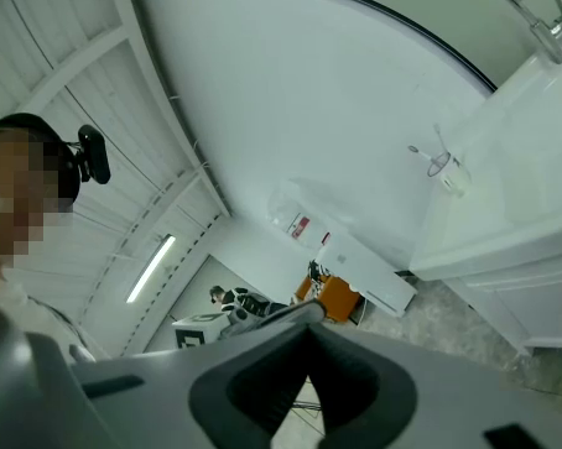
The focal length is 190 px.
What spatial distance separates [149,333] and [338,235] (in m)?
4.62

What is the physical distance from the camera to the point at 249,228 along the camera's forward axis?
3.92 metres

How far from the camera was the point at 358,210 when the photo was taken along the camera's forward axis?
1191mm

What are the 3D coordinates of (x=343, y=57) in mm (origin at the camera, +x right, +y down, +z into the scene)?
(200, -589, 504)

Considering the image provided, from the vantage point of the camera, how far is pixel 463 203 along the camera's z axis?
1.044 feet

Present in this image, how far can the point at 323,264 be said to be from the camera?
1.31 metres

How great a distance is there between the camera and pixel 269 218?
1.47 m

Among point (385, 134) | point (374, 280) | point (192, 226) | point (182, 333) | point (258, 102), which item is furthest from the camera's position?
point (192, 226)

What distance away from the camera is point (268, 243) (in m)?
3.78

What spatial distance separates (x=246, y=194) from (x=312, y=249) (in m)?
1.39

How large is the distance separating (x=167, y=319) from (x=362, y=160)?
473.3cm

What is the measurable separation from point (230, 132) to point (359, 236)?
1360mm

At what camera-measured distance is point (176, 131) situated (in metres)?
1.69

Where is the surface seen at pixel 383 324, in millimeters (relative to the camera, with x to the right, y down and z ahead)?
(880, 889, 1369)

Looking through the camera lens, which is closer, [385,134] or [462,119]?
[462,119]

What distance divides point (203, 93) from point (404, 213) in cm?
158.7

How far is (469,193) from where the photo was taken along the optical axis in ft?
1.02

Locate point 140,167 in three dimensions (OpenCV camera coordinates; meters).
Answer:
(-1.541, -0.618, 1.788)

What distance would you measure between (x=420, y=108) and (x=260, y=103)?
2.665 ft

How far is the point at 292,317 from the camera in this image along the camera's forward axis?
187mm

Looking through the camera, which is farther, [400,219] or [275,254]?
[275,254]

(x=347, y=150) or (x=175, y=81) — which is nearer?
(x=347, y=150)

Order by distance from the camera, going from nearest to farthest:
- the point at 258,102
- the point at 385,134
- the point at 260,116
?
the point at 385,134
the point at 258,102
the point at 260,116
